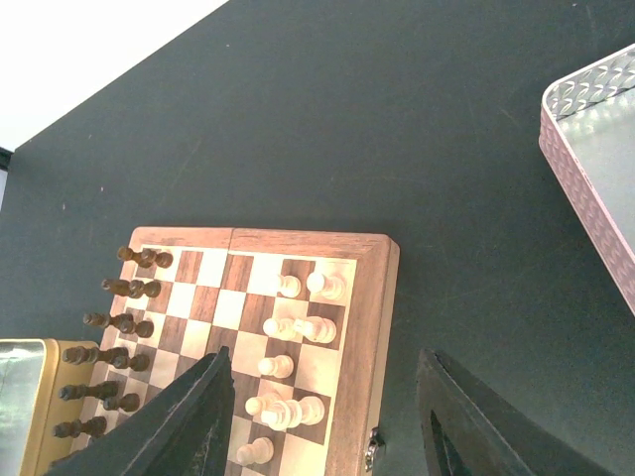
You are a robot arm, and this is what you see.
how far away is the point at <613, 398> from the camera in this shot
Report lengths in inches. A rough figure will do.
8 inches
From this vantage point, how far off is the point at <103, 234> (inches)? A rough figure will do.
19 inches
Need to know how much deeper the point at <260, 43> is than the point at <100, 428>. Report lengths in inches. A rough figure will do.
4 inches
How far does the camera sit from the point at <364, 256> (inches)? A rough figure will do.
11 inches
